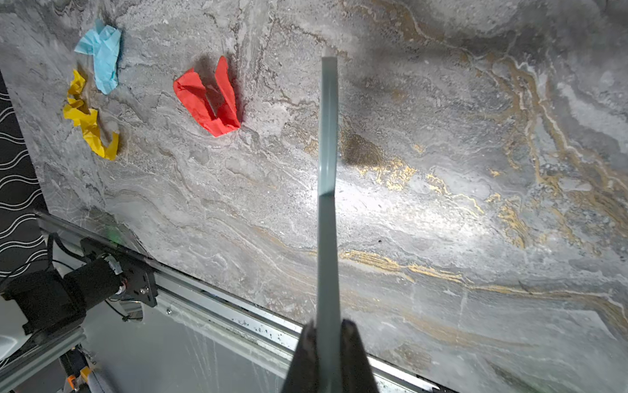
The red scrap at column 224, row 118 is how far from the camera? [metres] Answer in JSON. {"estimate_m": 0.29}
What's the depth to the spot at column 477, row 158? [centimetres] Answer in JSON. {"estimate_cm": 19}
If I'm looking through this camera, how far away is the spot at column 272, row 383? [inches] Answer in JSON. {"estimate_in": 16}
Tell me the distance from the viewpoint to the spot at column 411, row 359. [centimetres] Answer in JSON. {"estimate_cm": 28}
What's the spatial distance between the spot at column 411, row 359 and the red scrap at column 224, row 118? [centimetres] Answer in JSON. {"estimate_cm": 28}
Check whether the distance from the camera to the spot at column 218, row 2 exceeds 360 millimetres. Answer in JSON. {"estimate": false}
